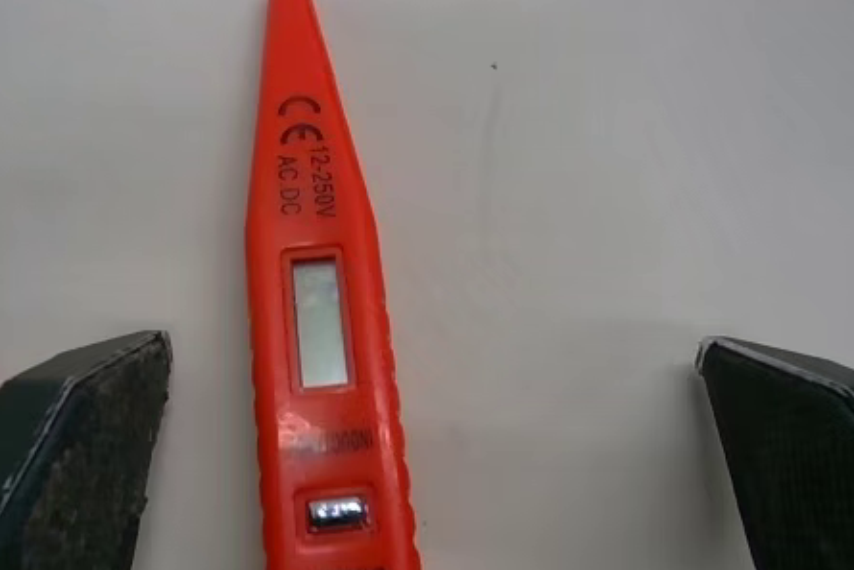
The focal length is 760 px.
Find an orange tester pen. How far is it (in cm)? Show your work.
Pixel: (331, 425)
Opposite edges: (249, 315), (385, 307)
Size in pixels = √((385 - 249)² + (315 - 307)²) = 136 px
True size ≈ 1.7 cm
Distance = focal length · true size / size in pixels = 760 · 1.7 / 136 = 9.5 cm
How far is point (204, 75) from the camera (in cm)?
11.3
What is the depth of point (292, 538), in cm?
8.4
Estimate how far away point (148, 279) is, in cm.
10.4
